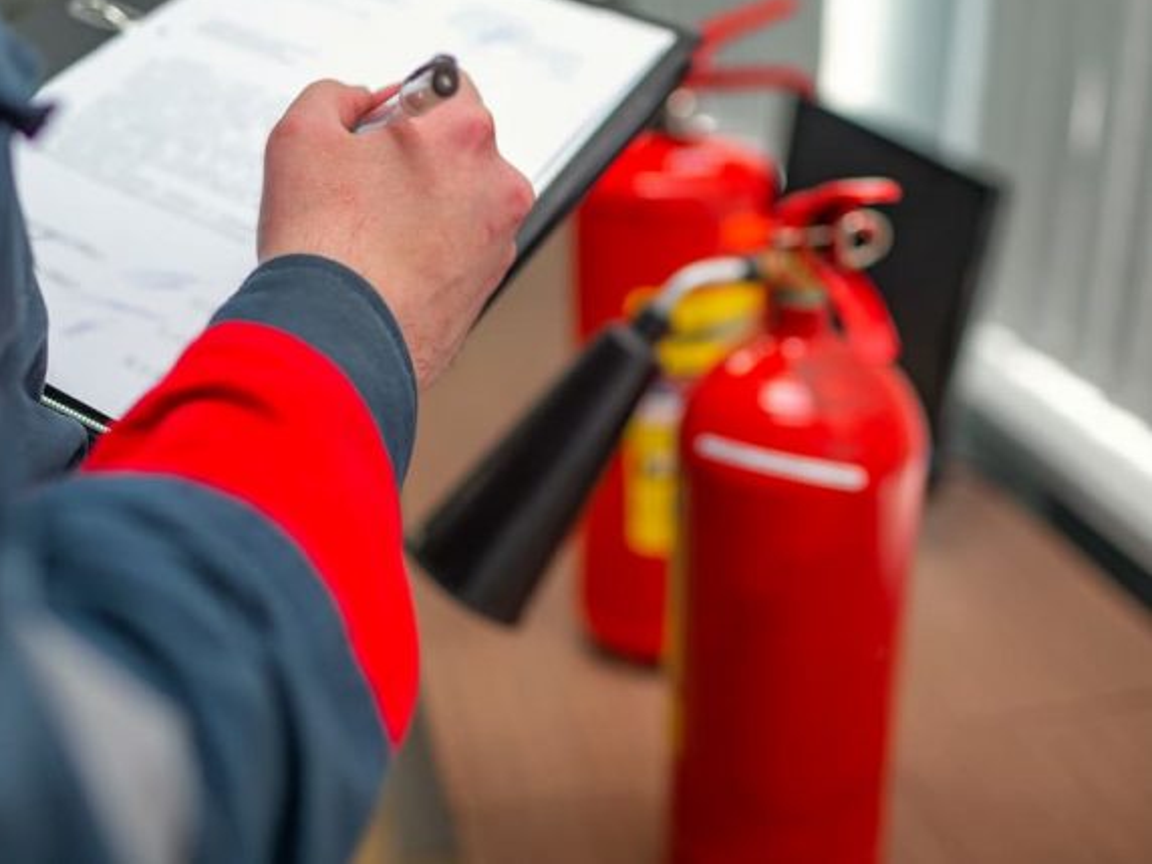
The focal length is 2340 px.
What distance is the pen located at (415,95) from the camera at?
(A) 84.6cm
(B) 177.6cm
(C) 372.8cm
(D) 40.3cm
(A) 84.6cm
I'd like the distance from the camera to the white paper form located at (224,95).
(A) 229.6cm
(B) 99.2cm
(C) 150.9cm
(B) 99.2cm
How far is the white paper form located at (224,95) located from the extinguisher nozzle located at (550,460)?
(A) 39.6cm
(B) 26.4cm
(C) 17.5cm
(B) 26.4cm
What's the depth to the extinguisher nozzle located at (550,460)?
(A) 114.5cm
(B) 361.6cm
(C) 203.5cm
(A) 114.5cm
